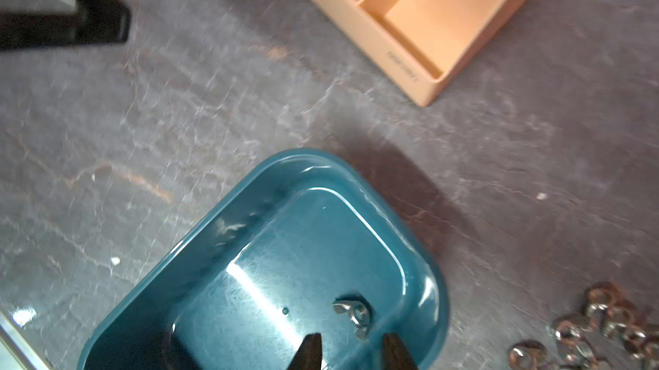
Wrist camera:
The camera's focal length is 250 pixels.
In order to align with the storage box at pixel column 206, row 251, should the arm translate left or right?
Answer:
left
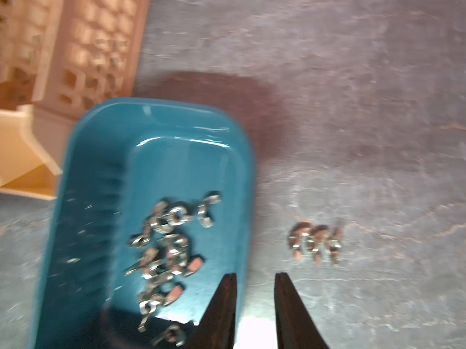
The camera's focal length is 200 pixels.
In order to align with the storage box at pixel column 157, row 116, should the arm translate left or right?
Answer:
left
